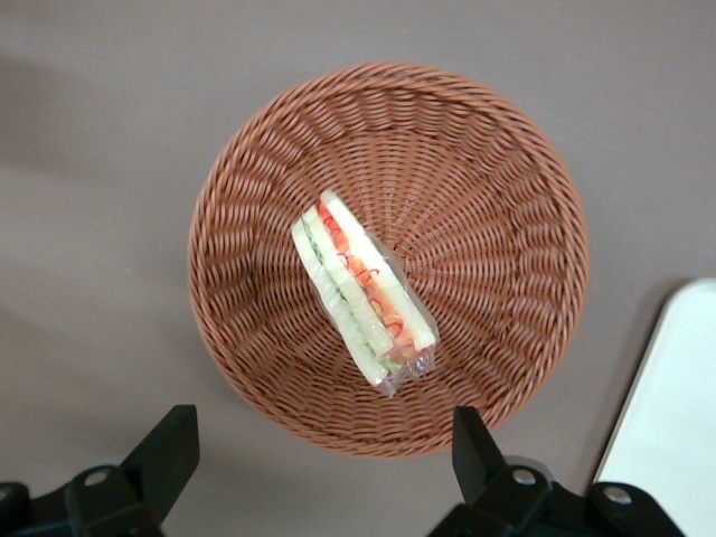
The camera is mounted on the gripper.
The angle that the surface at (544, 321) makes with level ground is 60°.
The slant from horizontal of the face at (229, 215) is 59°.
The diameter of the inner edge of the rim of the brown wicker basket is 27.4cm.
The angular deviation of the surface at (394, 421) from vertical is 39°.
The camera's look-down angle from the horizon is 81°.
